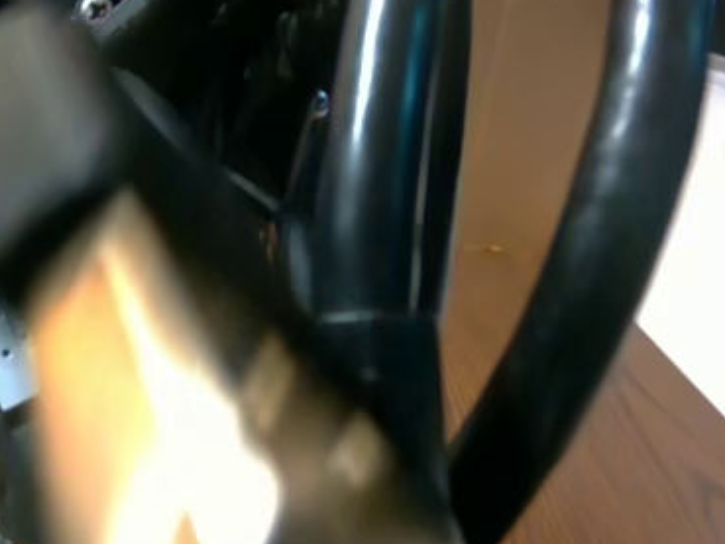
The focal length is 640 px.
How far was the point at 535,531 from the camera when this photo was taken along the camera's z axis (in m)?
0.624

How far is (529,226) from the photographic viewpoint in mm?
1129

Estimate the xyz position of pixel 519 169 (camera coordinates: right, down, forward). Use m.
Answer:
(0.257, -0.169, 1.071)

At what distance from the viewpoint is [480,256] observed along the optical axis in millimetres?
1112

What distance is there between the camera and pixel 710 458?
74.7 cm

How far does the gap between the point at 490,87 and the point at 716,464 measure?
0.592 meters

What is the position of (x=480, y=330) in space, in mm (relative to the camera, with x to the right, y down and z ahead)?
(163, 82, 912)

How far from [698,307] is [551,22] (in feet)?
1.489

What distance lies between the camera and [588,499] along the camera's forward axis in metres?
0.668

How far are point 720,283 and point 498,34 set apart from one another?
18.02 inches

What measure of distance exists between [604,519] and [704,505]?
0.119 meters

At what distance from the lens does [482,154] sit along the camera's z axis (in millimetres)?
1045

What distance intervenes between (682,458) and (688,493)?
55 millimetres

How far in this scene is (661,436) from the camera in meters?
0.765

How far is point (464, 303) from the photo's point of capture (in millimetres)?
970

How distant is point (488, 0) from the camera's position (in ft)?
3.022

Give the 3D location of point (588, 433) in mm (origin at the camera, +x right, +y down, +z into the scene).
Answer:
(258, 185, 755)

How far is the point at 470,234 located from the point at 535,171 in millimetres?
149
